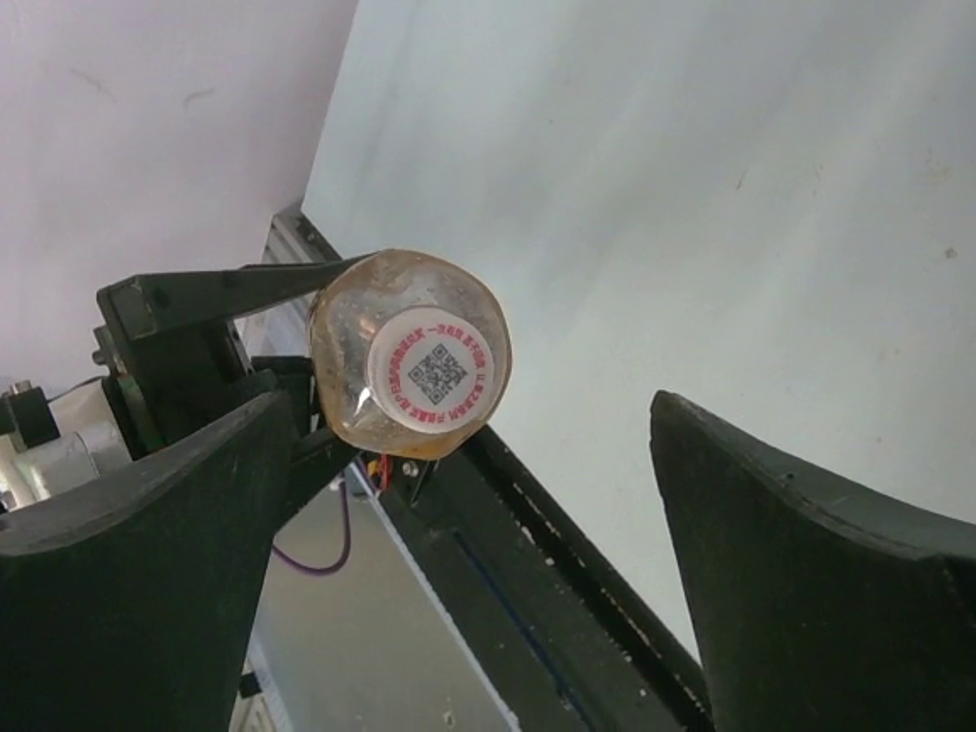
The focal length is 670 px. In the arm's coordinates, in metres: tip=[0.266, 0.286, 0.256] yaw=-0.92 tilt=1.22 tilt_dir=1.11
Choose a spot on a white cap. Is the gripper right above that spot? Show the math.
White cap: pixel (431, 360)
Where the gripper would land: (873, 401)
Error right in the picture ≈ -0.040 m
Error up in the picture ≈ 0.012 m
Picture right, in the arm's axes = (cos(yaw), sin(yaw)) = (cos(-0.92), sin(-0.92)) = (0.606, -0.796)
Picture up, in the arm's axes = (-sin(yaw), cos(yaw)) = (0.796, 0.606)
Move = error right × picture right + error up × picture up = -0.040 × (0.606, -0.796) + 0.012 × (0.796, 0.606) = (-0.015, 0.039) m
Goal = tip + move = (0.266, 0.286) + (-0.015, 0.039) = (0.251, 0.325) m
Distance to move = √((-0.015)² + 0.039²) = 0.042 m
Lined up (within 0.02 m)? 0.042 ≥ 0.02, so no
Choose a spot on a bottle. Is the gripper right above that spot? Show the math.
Bottle: pixel (409, 334)
Where the gripper would land: (873, 401)
Error right in the picture ≈ -0.043 m
Error up in the picture ≈ 0.020 m
Picture right, in the arm's axes = (cos(yaw), sin(yaw)) = (cos(-0.92), sin(-0.92)) = (0.606, -0.796)
Picture up, in the arm's axes = (-sin(yaw), cos(yaw)) = (0.796, 0.606)
Move = error right × picture right + error up × picture up = -0.043 × (0.606, -0.796) + 0.020 × (0.796, 0.606) = (-0.010, 0.046) m
Goal = tip + move = (0.266, 0.286) + (-0.010, 0.046) = (0.256, 0.332) m
Distance to move = √((-0.010)² + 0.046²) = 0.047 m
Lined up (within 0.02 m)? 0.047 ≥ 0.02, so no
